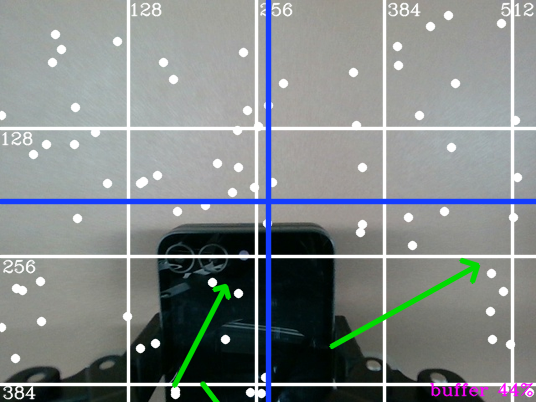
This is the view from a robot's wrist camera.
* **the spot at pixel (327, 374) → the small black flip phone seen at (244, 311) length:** 4.2 cm
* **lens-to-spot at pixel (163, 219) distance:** 17.4 cm
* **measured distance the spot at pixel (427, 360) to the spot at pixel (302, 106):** 16.8 cm
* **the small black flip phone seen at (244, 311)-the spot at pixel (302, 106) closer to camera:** The small black flip phone seen at (244, 311)
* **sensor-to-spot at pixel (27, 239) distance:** 16.4 cm
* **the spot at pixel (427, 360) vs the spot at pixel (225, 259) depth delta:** 7.2 cm
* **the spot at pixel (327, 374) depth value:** 12.9 cm
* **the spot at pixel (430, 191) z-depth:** 19.2 cm
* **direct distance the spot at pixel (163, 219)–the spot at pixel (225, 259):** 6.5 cm
